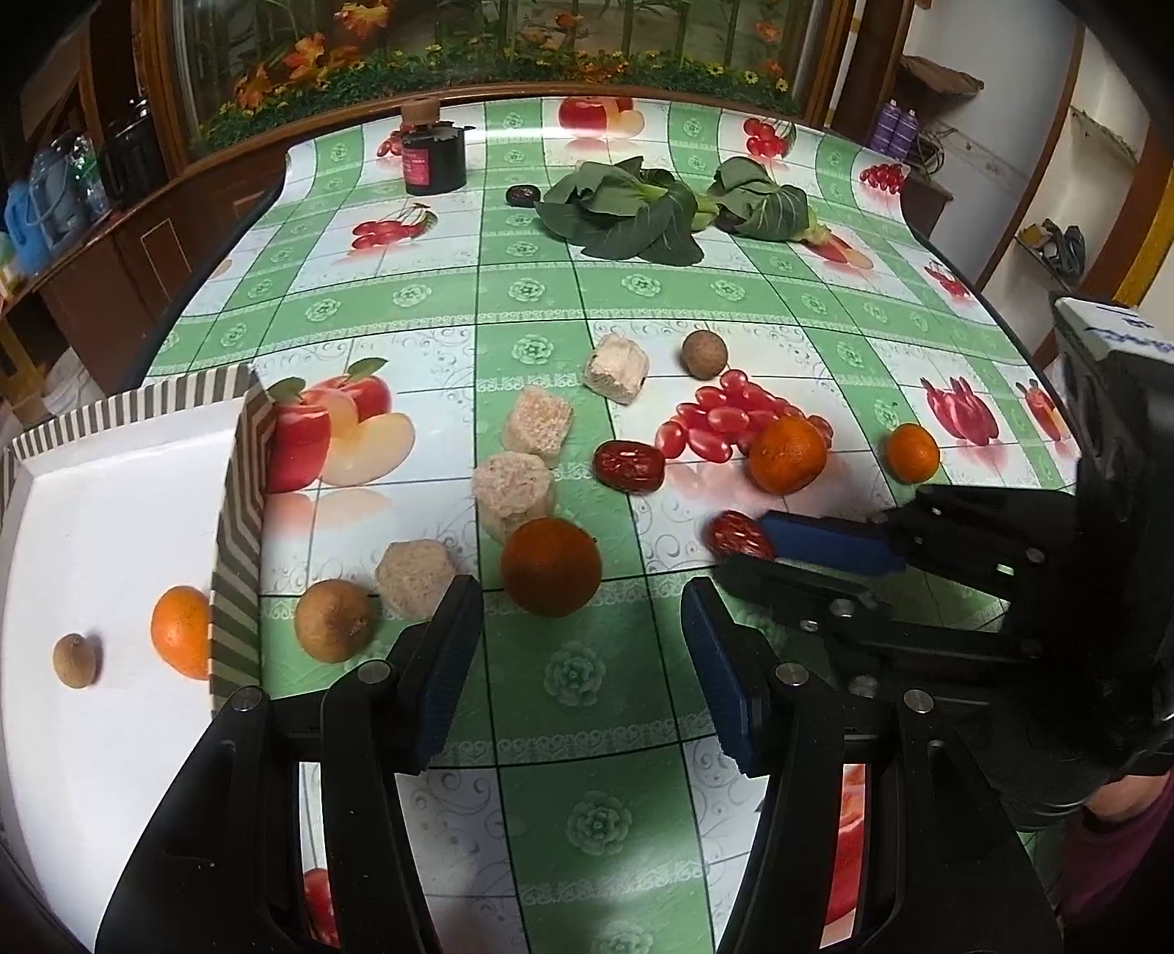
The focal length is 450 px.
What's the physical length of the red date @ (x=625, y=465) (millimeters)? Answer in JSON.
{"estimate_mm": 27}
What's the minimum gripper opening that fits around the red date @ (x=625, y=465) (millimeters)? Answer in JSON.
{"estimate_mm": 19}
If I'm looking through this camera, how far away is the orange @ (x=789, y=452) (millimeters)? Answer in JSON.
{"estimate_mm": 161}
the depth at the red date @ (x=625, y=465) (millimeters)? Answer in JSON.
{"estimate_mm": 165}
